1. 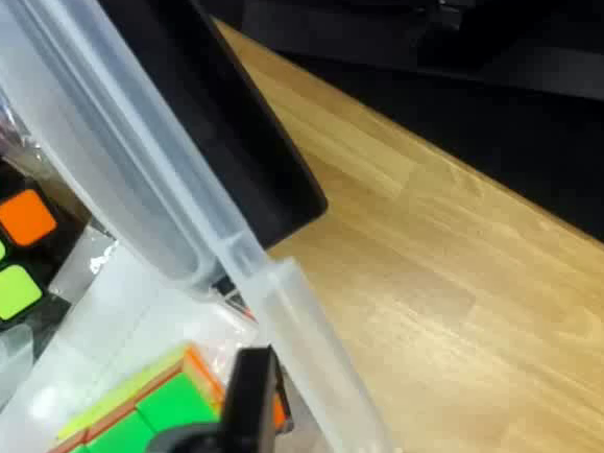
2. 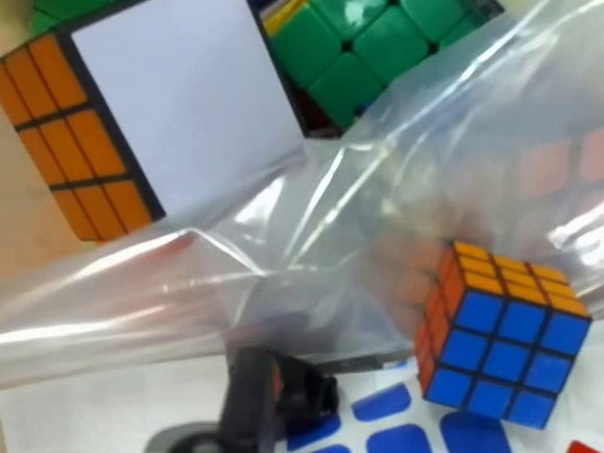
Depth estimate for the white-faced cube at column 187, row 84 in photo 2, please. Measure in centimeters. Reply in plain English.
19.7 centimeters, roughly.
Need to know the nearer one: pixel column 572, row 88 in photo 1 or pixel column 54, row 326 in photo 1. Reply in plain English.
The nearer one is pixel column 54, row 326 in photo 1.
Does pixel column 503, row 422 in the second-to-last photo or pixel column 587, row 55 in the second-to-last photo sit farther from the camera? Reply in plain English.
My answer is pixel column 587, row 55 in the second-to-last photo.
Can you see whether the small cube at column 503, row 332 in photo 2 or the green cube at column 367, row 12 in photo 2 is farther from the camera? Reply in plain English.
The green cube is further.
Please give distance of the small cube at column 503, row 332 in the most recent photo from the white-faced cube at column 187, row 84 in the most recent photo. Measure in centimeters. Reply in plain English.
approx 9.9 centimeters
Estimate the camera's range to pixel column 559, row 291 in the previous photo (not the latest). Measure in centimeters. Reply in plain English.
Maybe 48.1 centimeters.
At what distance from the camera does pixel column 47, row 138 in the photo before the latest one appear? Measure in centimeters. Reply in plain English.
Estimated at 20.7 centimeters.
